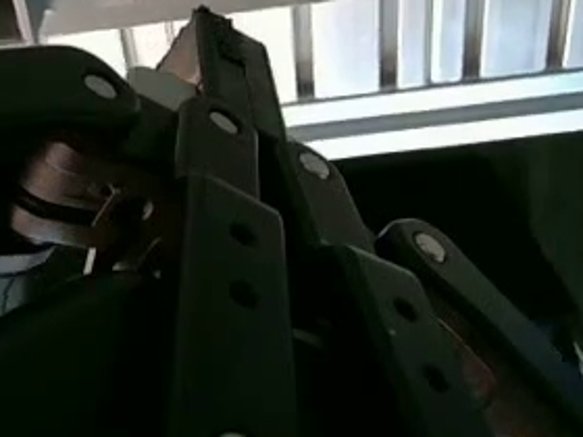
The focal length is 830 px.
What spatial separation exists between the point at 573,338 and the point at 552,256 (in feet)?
0.95

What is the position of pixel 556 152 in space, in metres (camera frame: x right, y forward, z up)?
(0.415, 1.381, 0.108)

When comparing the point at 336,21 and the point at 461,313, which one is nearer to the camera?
the point at 461,313

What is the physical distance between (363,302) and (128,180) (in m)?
0.04

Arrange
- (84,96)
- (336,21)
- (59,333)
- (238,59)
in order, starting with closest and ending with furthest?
(59,333), (84,96), (238,59), (336,21)

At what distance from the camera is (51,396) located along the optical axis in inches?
2.89

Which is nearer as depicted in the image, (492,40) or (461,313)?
(461,313)

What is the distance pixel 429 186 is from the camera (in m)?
1.39

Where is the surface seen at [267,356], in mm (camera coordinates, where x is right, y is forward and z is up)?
(-3, 83, -13)

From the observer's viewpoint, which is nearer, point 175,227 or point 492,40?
point 175,227

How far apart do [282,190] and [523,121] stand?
12.92 inches

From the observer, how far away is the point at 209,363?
0.08m

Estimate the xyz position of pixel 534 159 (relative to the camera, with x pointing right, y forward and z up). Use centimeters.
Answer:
(38.2, 138.6, 9.8)

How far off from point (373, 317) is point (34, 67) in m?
0.05

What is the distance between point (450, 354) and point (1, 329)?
5.0cm

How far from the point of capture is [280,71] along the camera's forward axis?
39.2 centimetres

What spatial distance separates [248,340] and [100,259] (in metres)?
0.04

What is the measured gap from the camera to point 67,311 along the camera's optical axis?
0.270 ft

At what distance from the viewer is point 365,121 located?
416 mm

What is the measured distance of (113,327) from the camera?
0.08 m

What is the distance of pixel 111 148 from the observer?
4.34 inches

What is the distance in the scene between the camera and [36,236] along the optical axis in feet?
0.35

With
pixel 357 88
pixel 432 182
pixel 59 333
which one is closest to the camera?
pixel 59 333
